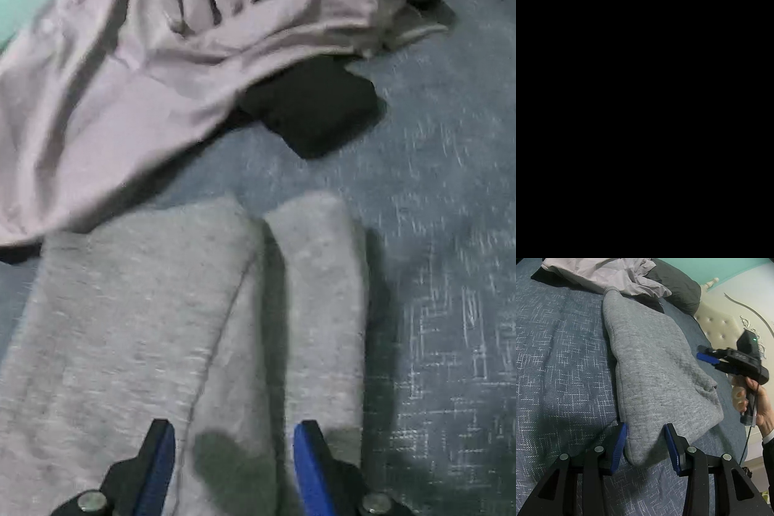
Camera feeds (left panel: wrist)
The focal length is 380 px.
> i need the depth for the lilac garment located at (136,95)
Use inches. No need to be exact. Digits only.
13
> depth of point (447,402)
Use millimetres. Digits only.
148
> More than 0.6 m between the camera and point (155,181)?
No.
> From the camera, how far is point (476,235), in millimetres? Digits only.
191
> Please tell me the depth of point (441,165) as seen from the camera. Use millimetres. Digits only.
229
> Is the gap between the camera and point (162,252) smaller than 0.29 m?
Yes.
